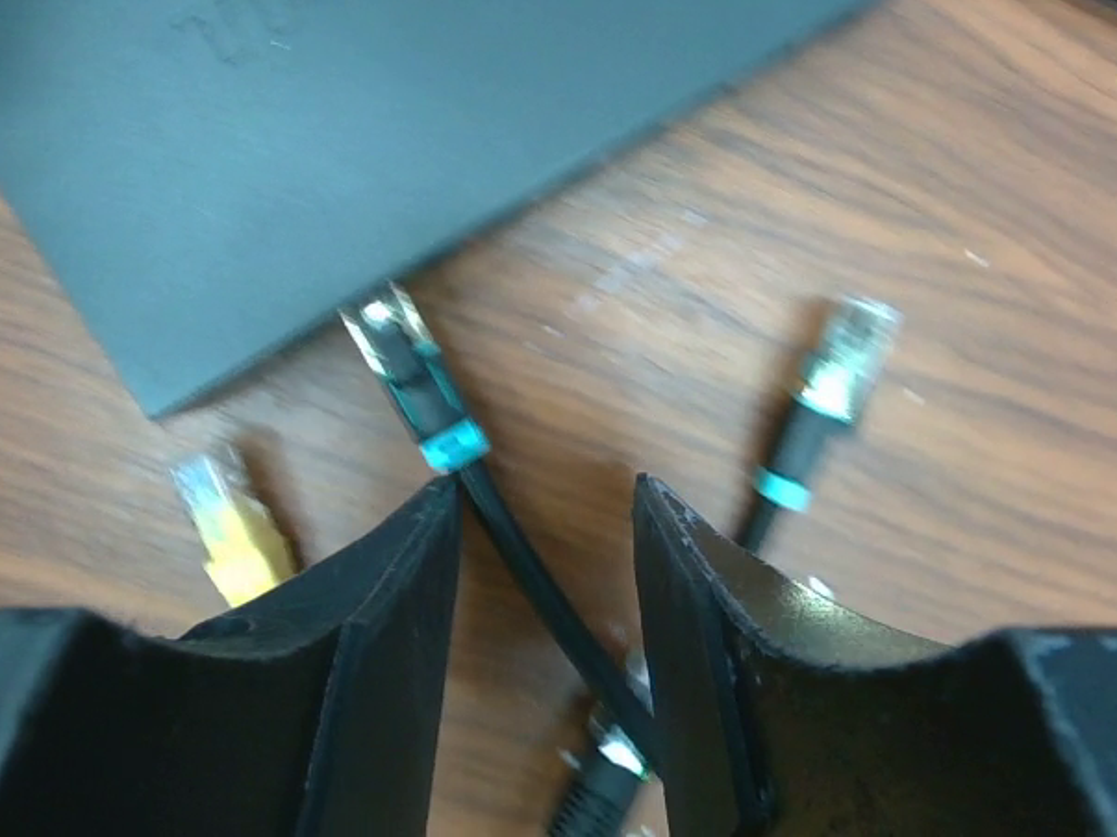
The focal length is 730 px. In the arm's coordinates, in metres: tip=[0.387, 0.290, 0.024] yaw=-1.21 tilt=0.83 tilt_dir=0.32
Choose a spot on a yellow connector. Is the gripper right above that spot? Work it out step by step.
Yellow connector: at (251, 560)
Going straight down, the gripper lands at: (543, 486)
Offset right in the picture ~ -0.057 m
Offset up in the picture ~ -0.012 m
Picture right, in the arm's axes = (cos(yaw), sin(yaw)) = (cos(-1.21), sin(-1.21)) = (0.353, -0.936)
Picture up, in the arm's axes = (-sin(yaw), cos(yaw)) = (0.936, 0.353)
Move = offset right * picture right + offset up * picture up = -0.057 * (0.353, -0.936) + (-0.012) * (0.936, 0.353) = (-0.031, 0.049) m
New position = tip + move = (0.387, 0.290) + (-0.031, 0.049) = (0.356, 0.339) m
Length of the move = sqrt((-0.031)**2 + 0.049**2) = 0.058 m
Lined up (within 0.02 m)? 0.058 >= 0.02, so no
